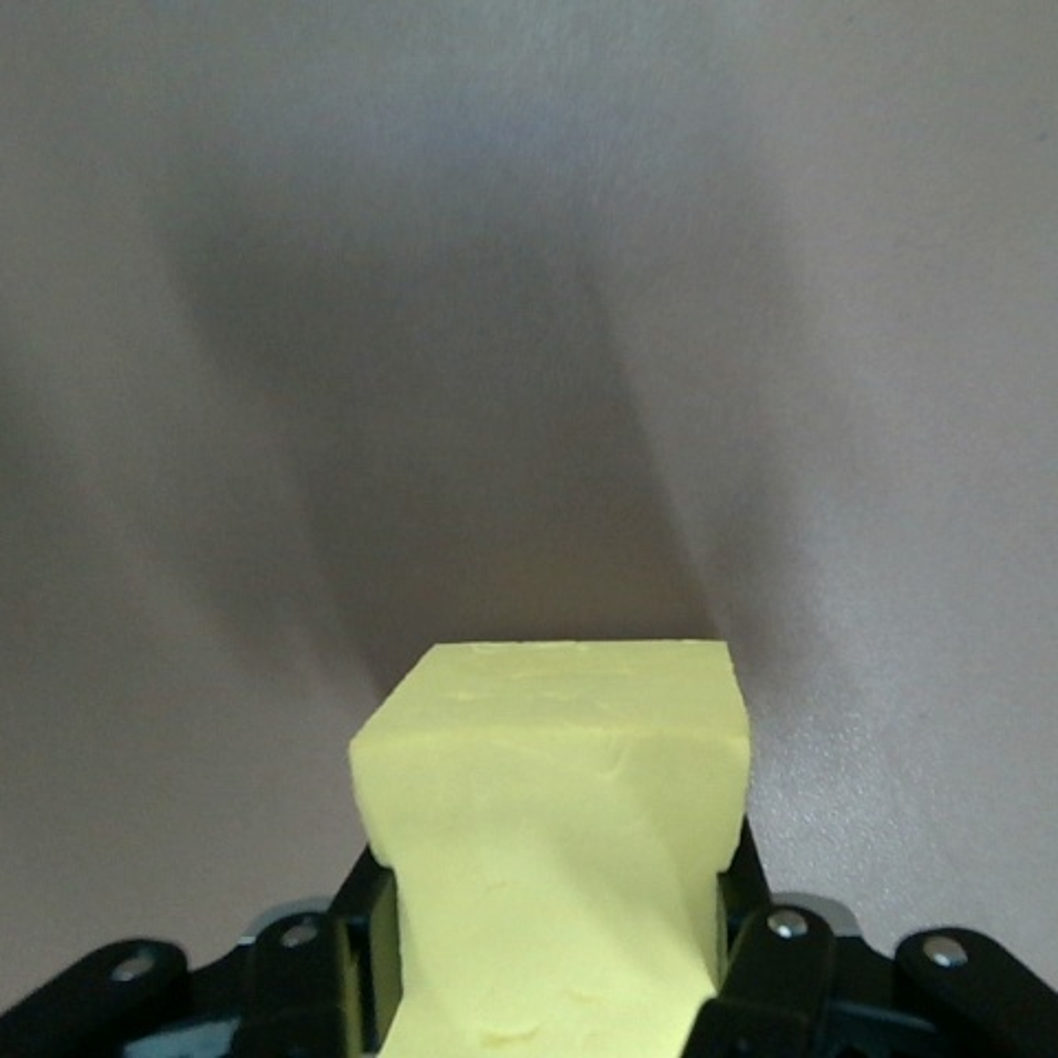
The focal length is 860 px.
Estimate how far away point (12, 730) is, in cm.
19.6
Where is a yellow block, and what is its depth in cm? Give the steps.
Location: (552, 787)
Endpoints: (373, 849), (732, 849)
Size in the image = 732 − 373 = 359 px
Actual size ≈ 5.5 cm
Depth = focal length × actual size / size in the image = 860 × 5.5 / 359 = 13.2 cm
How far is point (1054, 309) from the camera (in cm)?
17.9
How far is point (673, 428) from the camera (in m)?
0.185
